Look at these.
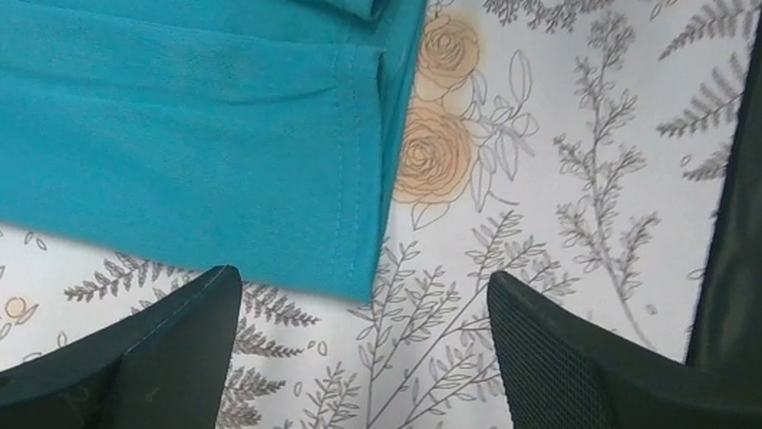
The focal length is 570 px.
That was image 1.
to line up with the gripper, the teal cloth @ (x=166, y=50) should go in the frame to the right.
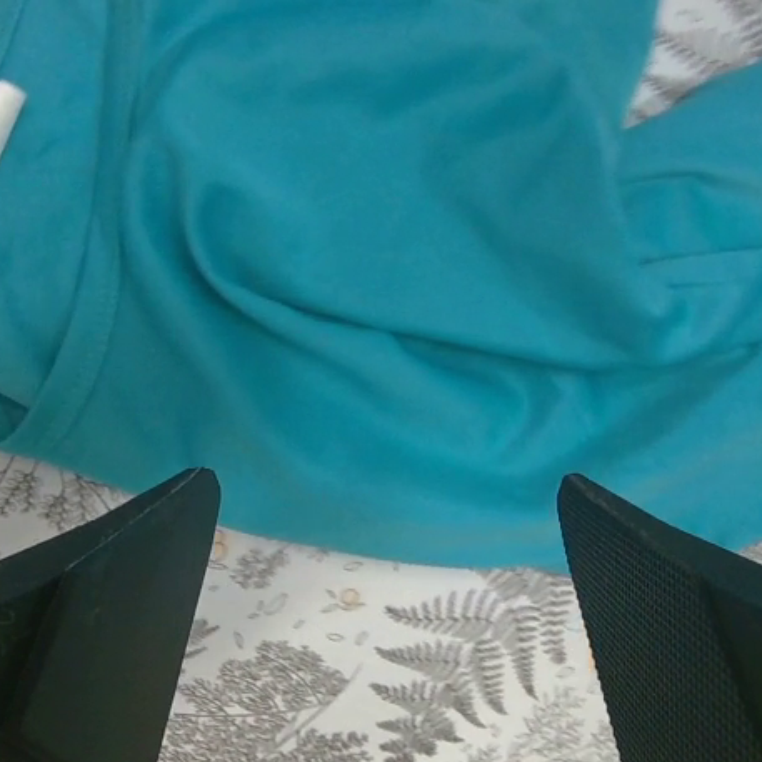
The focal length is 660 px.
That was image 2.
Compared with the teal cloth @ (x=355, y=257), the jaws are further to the right in the image.
